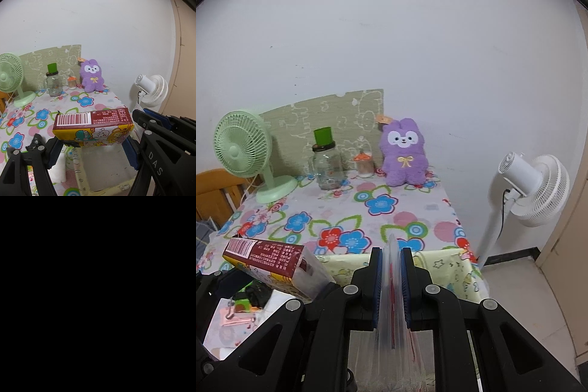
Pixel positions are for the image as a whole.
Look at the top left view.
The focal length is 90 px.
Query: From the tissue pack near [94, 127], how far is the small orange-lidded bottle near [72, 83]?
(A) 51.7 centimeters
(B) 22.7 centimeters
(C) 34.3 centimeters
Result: (A)
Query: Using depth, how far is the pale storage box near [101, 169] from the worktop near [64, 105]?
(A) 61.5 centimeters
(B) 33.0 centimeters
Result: (B)
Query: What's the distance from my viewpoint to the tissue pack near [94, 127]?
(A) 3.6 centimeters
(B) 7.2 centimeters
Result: (B)
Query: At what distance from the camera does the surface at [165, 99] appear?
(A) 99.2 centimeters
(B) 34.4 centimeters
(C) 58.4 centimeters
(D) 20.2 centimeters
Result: (A)
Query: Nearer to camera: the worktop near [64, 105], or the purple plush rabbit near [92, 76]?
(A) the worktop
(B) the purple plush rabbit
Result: (A)
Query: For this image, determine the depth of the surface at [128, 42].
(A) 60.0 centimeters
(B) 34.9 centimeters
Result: (A)
